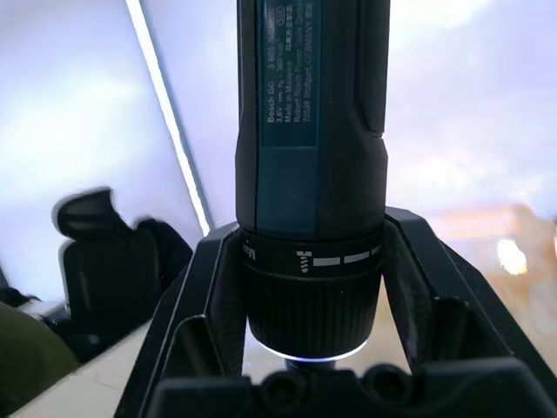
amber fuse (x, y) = no amber fuse in view
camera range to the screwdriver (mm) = 73
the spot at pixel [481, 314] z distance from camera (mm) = 62
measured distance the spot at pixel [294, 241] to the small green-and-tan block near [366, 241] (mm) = no small green-and-tan block in view
